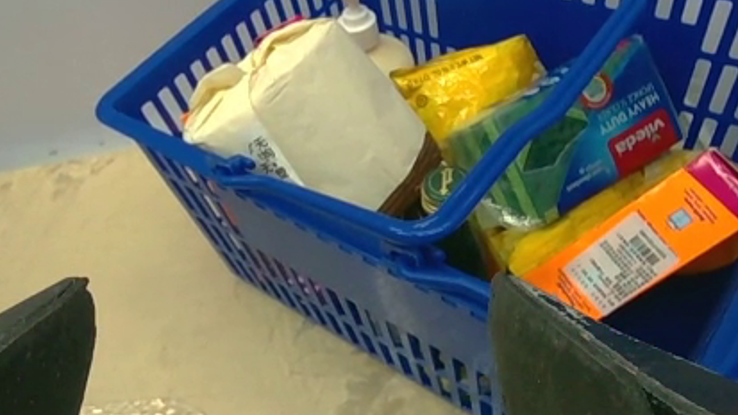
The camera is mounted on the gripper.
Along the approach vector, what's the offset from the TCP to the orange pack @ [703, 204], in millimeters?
147 mm.

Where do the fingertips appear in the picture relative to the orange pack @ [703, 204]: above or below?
Below.

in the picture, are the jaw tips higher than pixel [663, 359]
Yes.

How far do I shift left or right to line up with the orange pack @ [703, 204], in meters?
0.210 m right.

